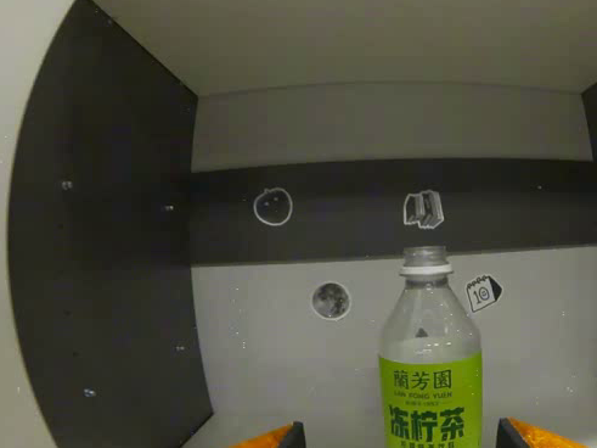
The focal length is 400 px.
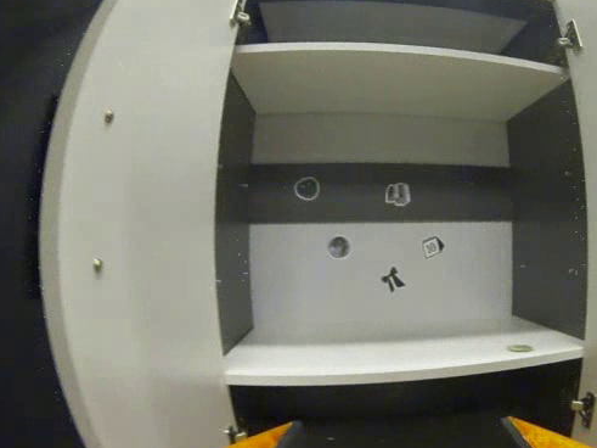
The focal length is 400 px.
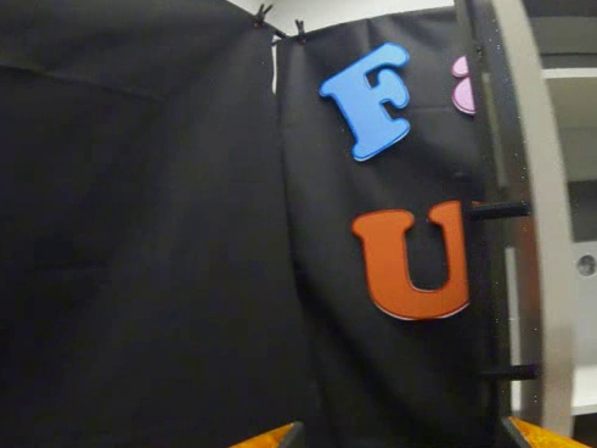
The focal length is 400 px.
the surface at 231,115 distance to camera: 90.9 centimetres
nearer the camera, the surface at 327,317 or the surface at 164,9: The surface at 164,9
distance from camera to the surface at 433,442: 85.4 centimetres
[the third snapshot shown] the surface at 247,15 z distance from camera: 95.8 centimetres
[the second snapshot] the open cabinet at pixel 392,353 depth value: 46.1 centimetres
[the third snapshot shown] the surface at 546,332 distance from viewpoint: 13.3 centimetres
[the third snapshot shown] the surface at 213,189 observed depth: 84.4 centimetres
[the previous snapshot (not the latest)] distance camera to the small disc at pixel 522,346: 42.2 centimetres
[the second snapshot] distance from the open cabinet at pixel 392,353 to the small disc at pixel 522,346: 17.6 centimetres
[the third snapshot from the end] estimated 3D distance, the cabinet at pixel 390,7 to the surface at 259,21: 10.9 centimetres
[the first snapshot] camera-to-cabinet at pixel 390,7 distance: 26.7 centimetres
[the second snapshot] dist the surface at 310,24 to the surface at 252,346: 59.9 centimetres
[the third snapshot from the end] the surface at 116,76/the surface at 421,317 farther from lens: The surface at 116,76
